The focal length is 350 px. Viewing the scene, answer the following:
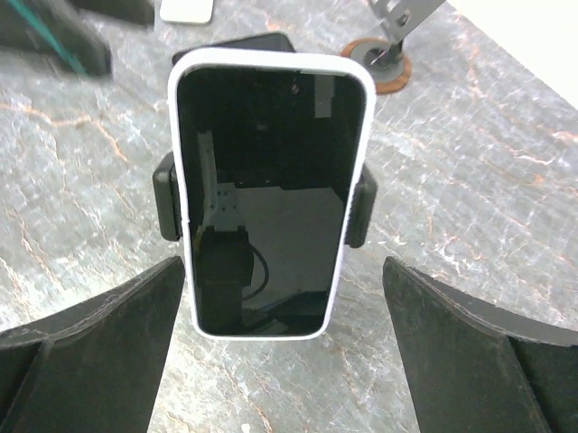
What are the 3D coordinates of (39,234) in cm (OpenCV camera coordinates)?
(-23.9, 1.6, 33.7)

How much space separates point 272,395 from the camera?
298 millimetres

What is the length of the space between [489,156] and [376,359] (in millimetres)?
277

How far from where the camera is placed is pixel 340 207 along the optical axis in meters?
0.153

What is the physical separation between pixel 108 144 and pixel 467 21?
522 millimetres

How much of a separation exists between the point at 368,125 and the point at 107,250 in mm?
294

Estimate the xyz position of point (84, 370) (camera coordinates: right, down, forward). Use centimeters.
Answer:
(-4.4, 3.4, 7.6)

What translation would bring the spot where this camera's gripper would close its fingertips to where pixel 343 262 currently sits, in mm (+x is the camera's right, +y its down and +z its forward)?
(58, 24, 202)

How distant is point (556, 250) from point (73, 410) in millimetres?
450

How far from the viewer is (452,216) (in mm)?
381

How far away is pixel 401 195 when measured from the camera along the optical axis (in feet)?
1.269

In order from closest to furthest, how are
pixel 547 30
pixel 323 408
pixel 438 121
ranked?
pixel 323 408, pixel 438 121, pixel 547 30

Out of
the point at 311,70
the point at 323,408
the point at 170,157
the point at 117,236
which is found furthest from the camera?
the point at 117,236

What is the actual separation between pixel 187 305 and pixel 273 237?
0.640ft

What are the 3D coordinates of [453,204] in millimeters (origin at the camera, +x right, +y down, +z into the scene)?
(183, -15, 387)

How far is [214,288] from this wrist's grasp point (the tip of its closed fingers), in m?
0.046

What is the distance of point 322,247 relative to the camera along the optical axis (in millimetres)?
165

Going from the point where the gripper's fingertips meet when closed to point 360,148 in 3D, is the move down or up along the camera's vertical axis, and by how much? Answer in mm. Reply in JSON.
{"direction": "up", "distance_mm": 48}

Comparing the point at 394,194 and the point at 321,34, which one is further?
the point at 321,34

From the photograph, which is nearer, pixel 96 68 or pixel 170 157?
pixel 96 68

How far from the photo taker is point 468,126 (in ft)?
1.422

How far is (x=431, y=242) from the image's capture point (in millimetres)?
367

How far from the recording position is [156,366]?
11.9cm

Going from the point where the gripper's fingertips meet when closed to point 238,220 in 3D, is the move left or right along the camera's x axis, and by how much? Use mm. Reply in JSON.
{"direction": "left", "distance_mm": 19}

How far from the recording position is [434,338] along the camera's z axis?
9.9cm

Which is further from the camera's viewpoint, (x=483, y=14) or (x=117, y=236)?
(x=483, y=14)
